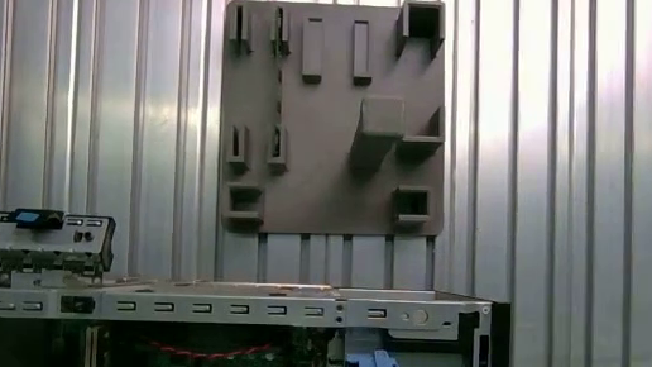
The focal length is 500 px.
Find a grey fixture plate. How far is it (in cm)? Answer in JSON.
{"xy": [334, 87], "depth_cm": 46.6}
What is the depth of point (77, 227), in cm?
33.2
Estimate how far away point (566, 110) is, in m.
0.494
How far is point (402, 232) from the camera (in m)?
0.472
